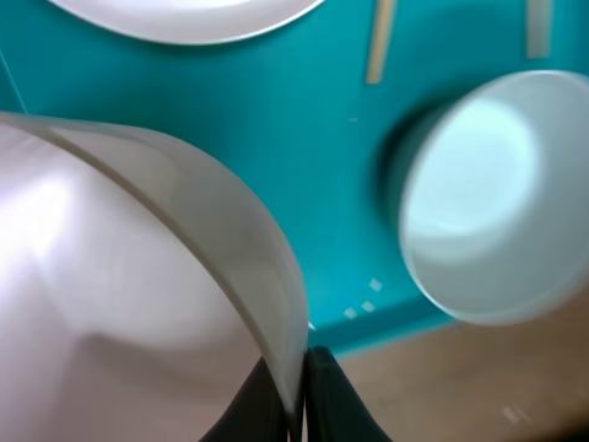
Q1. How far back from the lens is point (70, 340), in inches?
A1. 5.4 inches

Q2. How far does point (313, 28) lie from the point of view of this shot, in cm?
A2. 21.0 centimeters

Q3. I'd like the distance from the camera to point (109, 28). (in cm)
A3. 17.5 centimeters

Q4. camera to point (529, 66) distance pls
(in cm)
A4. 24.4 centimeters

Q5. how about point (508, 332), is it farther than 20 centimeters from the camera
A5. Yes

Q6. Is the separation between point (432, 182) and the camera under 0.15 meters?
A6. No

